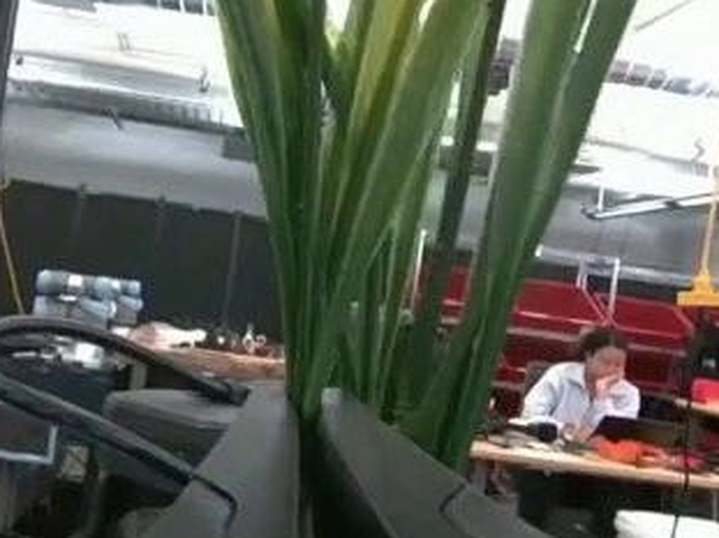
- Tell me the distance from the viewpoint to pixel (655, 278). No need to be exact. Spell it out.
- Sixteen feet.
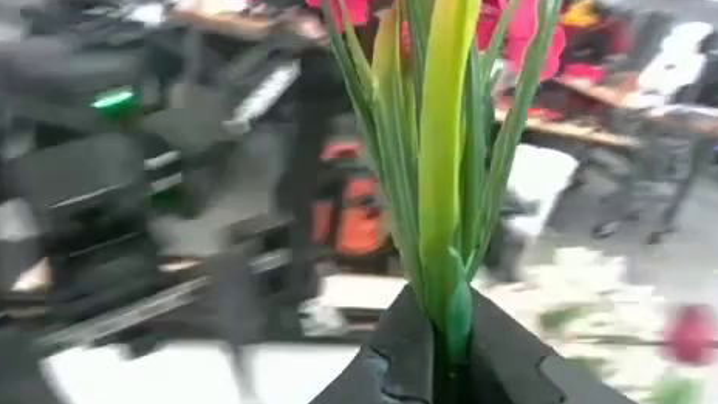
- Tell me the distance from the viewpoint to pixel (633, 155). No need to be exact. Spell it out.
- Twelve feet.
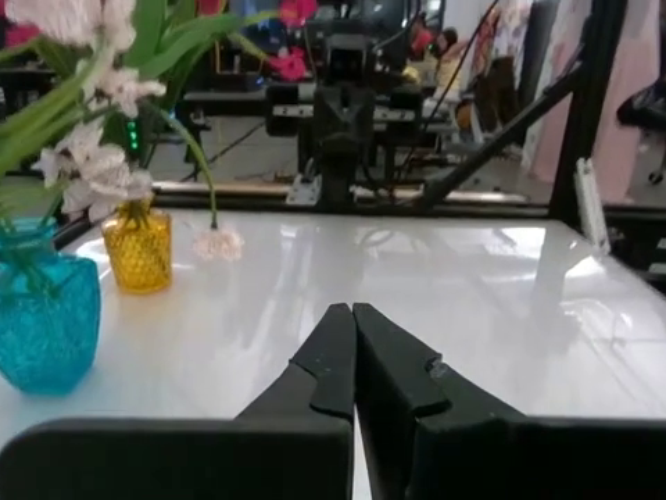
- Tell me the distance from the viewpoint to pixel (526, 36). No need to be exact. Spell it out.
- Twelve feet.
